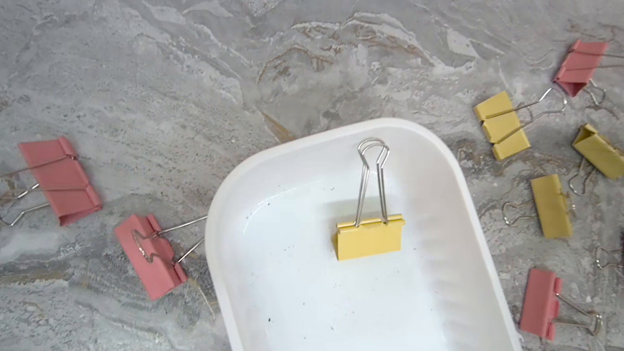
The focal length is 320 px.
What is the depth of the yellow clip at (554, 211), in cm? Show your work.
Physical size ≈ 5.1 cm
Edge pixels: (546, 176), (560, 237)
Size in pixels = √((560 − 546)² + (237 − 176)²) = 63 px
Distance = focal length × physical size ÷ size in pixels = 320 × 5.1 ÷ 63 = 25.9 cm
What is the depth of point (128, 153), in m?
0.227
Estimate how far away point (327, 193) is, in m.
0.249
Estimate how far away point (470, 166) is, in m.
0.279
